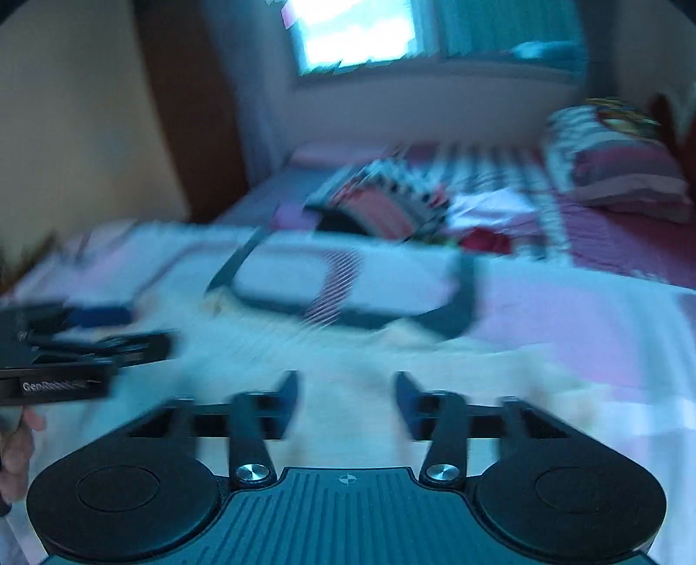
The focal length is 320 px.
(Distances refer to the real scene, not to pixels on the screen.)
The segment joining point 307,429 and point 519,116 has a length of 170.3 cm.
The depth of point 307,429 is 16.8 cm.
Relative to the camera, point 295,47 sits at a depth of 145.9 cm.
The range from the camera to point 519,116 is 124.7 cm.
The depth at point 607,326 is 18.0 cm.
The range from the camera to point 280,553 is 3.7 cm.
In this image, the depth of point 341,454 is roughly 15.4 cm.
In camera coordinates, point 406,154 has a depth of 141.0 cm.
